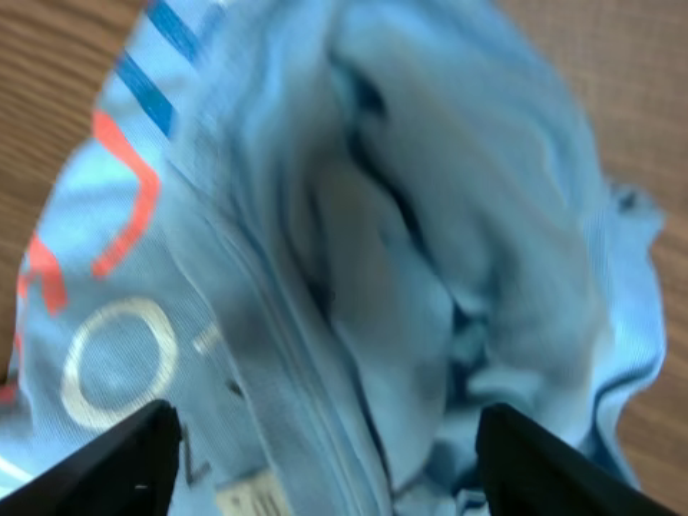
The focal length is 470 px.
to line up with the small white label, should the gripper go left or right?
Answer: left
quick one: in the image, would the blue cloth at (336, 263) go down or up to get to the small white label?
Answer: down
